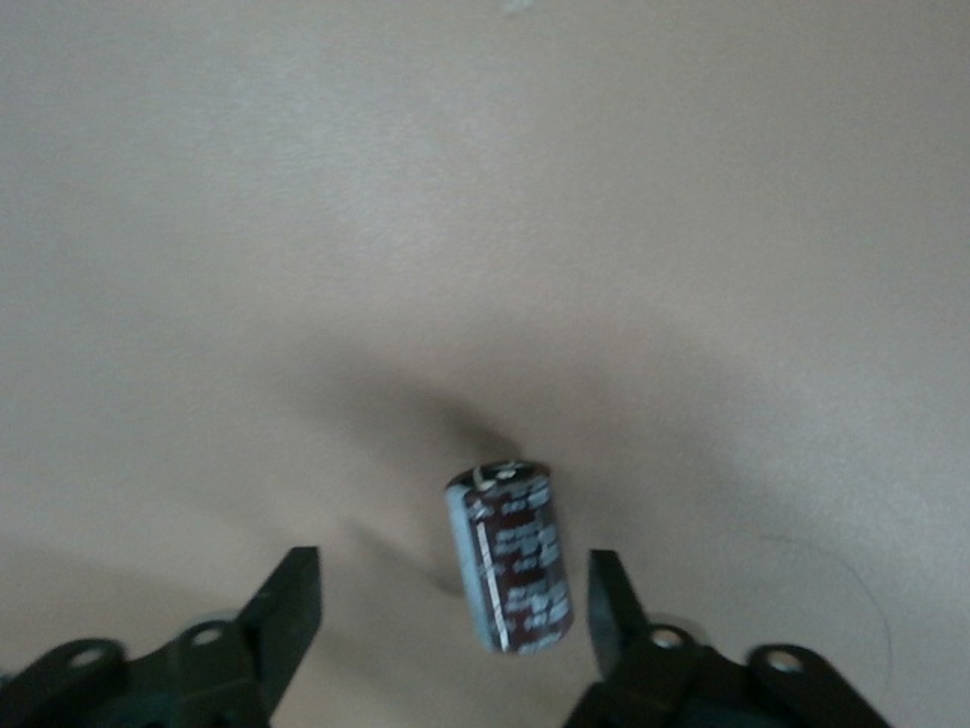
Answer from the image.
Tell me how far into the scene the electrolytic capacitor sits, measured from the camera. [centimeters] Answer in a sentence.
It's 15.8 centimeters away.
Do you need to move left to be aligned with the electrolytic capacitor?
no
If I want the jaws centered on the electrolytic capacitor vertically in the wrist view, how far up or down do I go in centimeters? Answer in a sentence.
Move 1.2 centimeters up.
